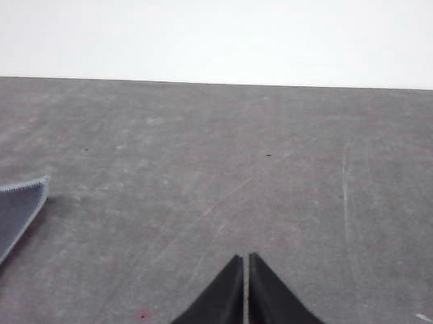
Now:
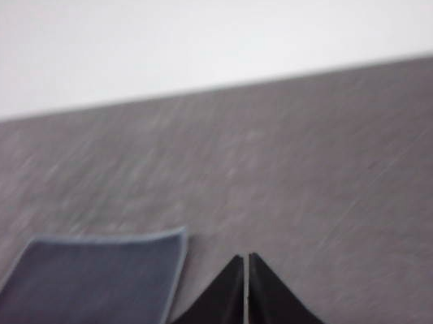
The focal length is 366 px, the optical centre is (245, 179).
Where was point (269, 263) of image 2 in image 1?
[145, 225]
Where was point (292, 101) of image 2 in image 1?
[199, 102]
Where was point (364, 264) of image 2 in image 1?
[247, 230]
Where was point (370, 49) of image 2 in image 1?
[276, 73]
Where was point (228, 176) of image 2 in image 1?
[116, 149]
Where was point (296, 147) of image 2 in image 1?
[195, 134]
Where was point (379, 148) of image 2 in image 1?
[276, 143]
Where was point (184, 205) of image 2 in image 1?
[55, 168]
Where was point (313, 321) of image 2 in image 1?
on the gripper
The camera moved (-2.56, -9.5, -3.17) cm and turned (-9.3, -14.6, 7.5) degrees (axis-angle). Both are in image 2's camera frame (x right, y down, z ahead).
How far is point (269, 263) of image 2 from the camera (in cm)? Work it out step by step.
Same point in image 1: (145, 225)
Lens distortion: small
With the camera's turn undone = (145, 225) rotated by (9.3, 14.6, -7.5) degrees = (244, 171)
Parallax in y = 171 - 263 = -92 px
Pixels from centre = 171 - 179 = -8 px
Depth = (focal length · move down - pixels from centre · move ahead) / parallax = (366 · (-9.5) - (-8) · (-3.17)) / (-92) = (-3477 - 25.36) / (-92) = -3502.36 / (-92) = 38.1 cm
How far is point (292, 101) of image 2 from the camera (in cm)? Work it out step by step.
Same point in image 1: (199, 102)
Lens distortion: small
With the camera's turn undone = (199, 102) rotated by (9.3, 14.6, -7.5) degrees = (279, 38)
Parallax in y = 38 - 101 = -63 px
Pixels from centre = 38 - 179 = -141 px
Depth = (focal length · move down - pixels from centre · move ahead) / parallax = (366 · (-9.5) - (-141) · (-3.17)) / (-63) = (-3477 - 446.97) / (-63) = -3923.97 / (-63) = 62.3 cm
